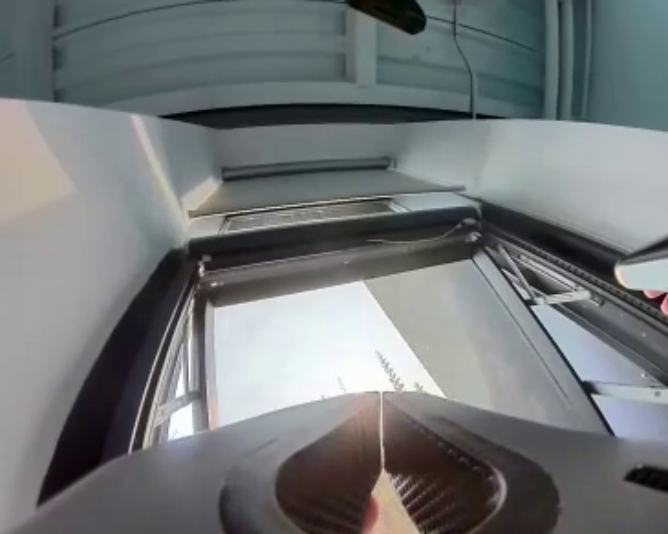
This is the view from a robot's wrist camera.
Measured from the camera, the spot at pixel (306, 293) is 60.0 centimeters away.
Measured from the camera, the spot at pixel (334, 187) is 91.7 centimeters away.
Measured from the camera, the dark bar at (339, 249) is 57.8 centimeters away.
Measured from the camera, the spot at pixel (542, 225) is 49.6 centimeters away.
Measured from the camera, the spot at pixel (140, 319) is 31.9 centimeters away.
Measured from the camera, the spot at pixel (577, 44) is 106.0 centimeters away.
